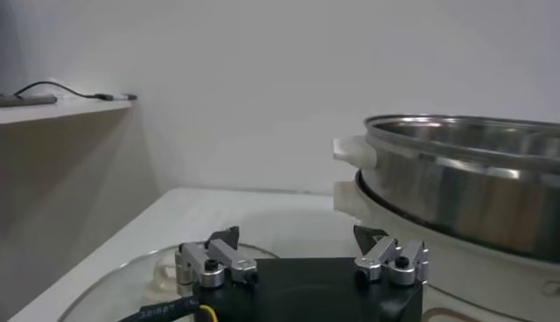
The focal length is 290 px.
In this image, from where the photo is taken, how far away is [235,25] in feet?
2.08

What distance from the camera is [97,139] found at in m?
0.74

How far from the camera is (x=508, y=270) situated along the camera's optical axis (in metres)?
0.21

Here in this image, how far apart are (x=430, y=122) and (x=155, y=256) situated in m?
0.48

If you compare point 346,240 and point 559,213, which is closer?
point 559,213

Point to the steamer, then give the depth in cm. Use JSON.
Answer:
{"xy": [464, 176], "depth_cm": 22.1}

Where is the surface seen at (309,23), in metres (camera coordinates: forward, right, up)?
(0.617, 0.063, 0.305)

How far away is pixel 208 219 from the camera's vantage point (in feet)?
1.92

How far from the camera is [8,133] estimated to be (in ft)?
2.51

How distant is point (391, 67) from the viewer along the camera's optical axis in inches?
24.48

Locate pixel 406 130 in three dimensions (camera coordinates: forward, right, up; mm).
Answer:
(427, 188, 52)

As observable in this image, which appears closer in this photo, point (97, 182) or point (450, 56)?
point (450, 56)

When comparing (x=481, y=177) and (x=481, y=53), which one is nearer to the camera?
(x=481, y=177)

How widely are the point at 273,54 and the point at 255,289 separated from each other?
0.58 metres

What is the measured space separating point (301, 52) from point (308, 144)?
0.21 meters

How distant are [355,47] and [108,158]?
671mm

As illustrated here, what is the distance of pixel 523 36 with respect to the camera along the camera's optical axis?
58.0 cm

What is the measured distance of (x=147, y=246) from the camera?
48.5 cm
